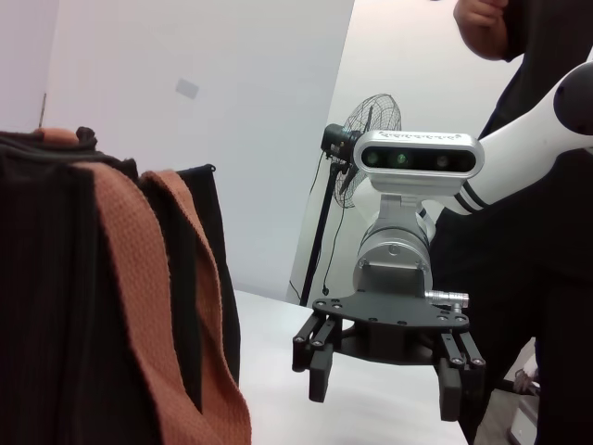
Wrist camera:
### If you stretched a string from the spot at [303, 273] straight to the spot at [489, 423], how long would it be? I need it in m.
Around 0.983 metres.

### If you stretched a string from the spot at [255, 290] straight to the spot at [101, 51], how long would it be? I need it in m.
Around 0.406 metres.

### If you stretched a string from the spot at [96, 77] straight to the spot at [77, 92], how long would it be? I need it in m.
Around 0.036 metres.

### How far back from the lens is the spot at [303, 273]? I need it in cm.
Around 261.4 centimetres.

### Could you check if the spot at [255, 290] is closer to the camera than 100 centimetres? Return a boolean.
True

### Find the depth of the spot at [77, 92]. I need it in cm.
Around 81.4 centimetres.

